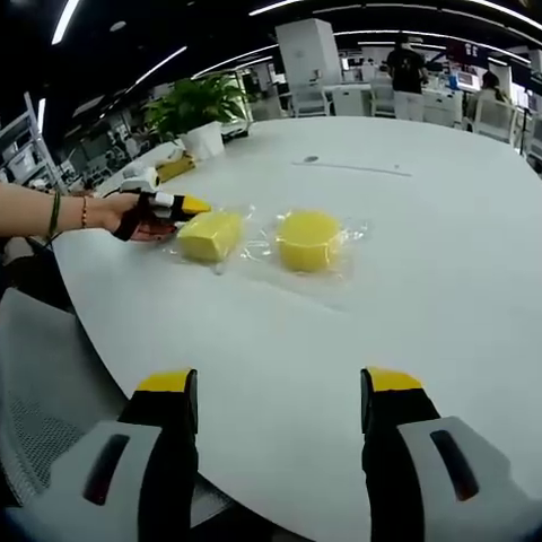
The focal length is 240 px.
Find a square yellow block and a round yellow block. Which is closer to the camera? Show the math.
Square yellow block: at (208, 236), depth: about 32.4 cm
Round yellow block: at (307, 241), depth: about 27.5 cm
Compare the depths: 27.5 < 32.4
Answer: round yellow block
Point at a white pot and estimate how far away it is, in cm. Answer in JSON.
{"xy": [206, 142], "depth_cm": 73.6}
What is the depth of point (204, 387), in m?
0.208
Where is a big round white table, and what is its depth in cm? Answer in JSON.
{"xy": [457, 282], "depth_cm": 22.1}
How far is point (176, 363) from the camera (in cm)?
23.3
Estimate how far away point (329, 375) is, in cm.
19.4
